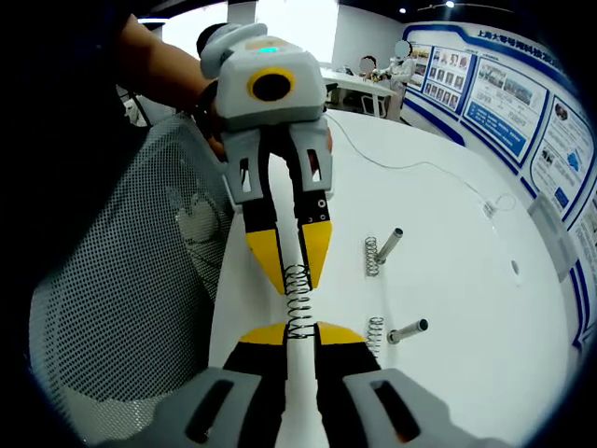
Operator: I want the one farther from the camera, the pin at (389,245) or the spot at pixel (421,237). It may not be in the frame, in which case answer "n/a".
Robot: The spot at pixel (421,237)
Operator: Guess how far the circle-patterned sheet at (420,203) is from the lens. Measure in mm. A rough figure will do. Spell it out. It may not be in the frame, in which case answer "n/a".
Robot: n/a
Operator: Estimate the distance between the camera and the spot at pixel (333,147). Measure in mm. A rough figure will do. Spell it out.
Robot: Four hundred twenty-seven millimetres
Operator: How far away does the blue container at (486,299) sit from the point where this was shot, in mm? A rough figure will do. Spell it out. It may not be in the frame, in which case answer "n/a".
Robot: n/a
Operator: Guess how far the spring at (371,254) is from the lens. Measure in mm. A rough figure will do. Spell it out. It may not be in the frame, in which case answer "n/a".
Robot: Two hundred thirty-nine millimetres
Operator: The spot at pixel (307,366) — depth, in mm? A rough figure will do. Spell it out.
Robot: One hundred fifty-seven millimetres
